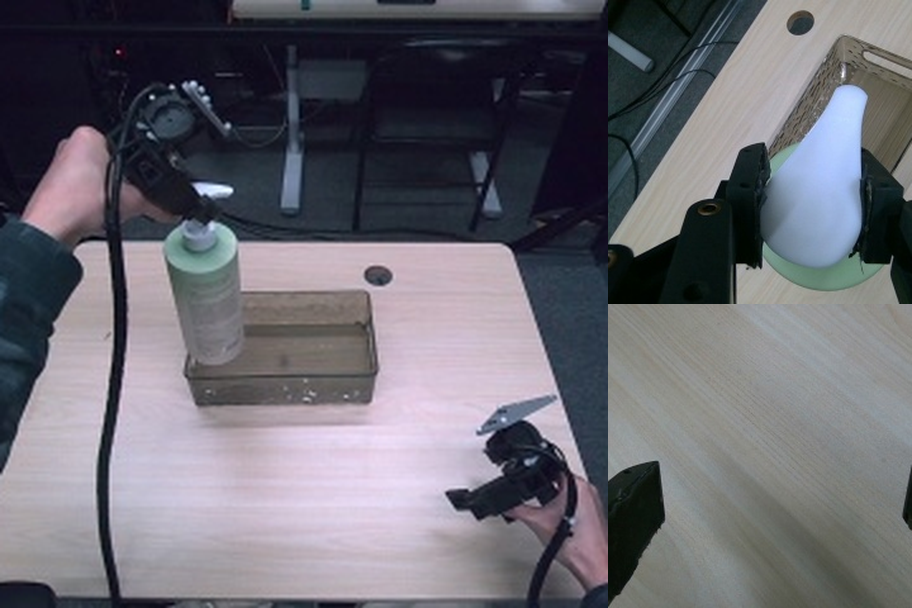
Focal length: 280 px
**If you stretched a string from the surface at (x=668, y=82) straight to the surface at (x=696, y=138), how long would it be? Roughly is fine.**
Around 973 mm

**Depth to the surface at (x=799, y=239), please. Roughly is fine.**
Around 86 mm

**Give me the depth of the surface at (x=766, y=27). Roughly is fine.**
Around 512 mm

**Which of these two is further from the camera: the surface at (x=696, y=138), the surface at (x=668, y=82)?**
The surface at (x=668, y=82)

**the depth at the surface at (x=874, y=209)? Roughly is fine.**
Around 78 mm

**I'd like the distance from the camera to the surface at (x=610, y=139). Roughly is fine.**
Around 1434 mm

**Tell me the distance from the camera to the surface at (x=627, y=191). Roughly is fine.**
Around 1347 mm

